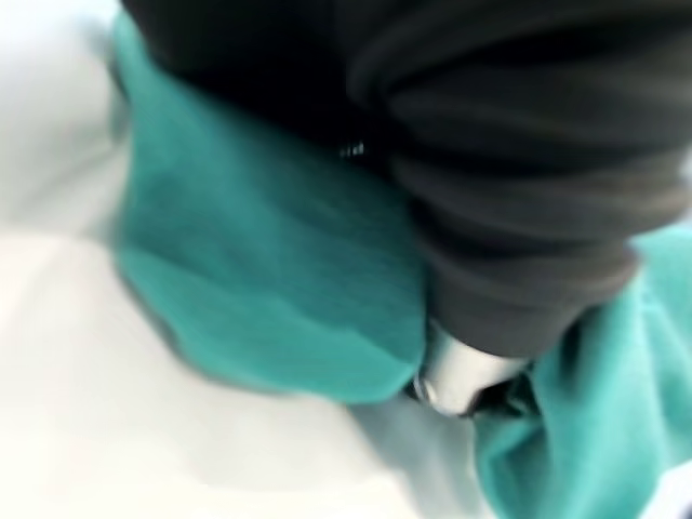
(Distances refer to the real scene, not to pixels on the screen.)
### What is the Euclidean distance between the spot at pixel column 548, row 182 and the spot at pixel column 554, row 226?
0.4 inches

### Checking: how far is the spot at pixel column 585, row 231 from my camera right now?
2.6 inches

### Range to the spot at pixel column 529, row 174?
2.5 inches

